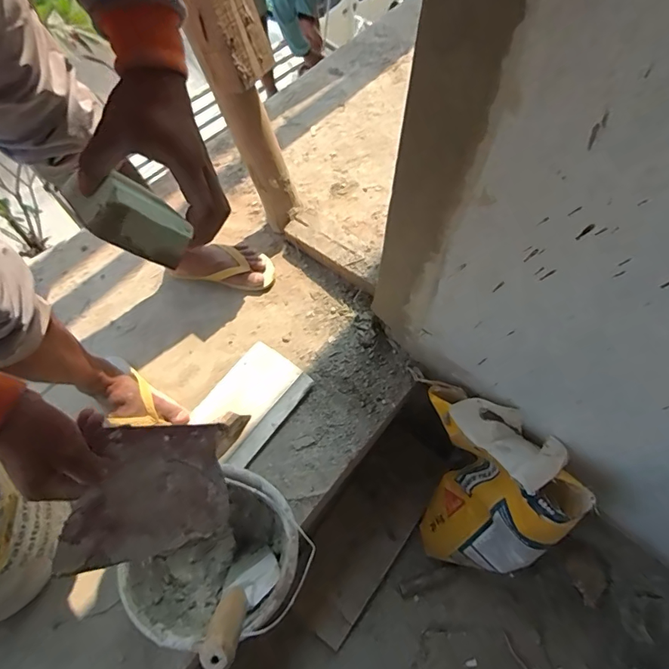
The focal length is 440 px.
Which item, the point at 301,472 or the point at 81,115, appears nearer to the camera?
the point at 81,115

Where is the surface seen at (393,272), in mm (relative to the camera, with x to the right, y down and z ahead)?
(98, -103, 741)

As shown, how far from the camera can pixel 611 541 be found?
1.07 metres

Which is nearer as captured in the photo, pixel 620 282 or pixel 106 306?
pixel 620 282

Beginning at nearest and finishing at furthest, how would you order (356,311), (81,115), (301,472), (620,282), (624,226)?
1. (624,226)
2. (620,282)
3. (81,115)
4. (301,472)
5. (356,311)

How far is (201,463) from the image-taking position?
0.48 meters

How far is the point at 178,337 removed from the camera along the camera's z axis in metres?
0.97

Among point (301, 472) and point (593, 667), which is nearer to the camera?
point (301, 472)

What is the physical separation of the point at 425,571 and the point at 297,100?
136.2 cm

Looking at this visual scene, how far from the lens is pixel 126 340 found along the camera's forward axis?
3.157 feet

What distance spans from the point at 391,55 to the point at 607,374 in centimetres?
128.3

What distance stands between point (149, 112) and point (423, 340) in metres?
0.61

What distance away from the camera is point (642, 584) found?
40.52 inches

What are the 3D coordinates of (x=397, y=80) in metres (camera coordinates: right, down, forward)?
(0.192, -0.775, 1.352)

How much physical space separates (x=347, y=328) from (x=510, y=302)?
1.412 feet

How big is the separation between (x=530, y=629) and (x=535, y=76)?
3.777 feet

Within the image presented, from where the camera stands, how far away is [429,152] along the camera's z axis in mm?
501

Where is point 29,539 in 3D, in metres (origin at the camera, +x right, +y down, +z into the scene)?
(-0.468, 0.315, 0.680)

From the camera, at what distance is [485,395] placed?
0.81 metres

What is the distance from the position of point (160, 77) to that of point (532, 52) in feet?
0.99

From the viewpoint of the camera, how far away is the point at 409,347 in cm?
89.8

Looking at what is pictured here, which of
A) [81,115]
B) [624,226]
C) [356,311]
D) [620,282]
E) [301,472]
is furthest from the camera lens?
[356,311]

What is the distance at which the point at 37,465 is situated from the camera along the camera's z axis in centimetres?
36.0
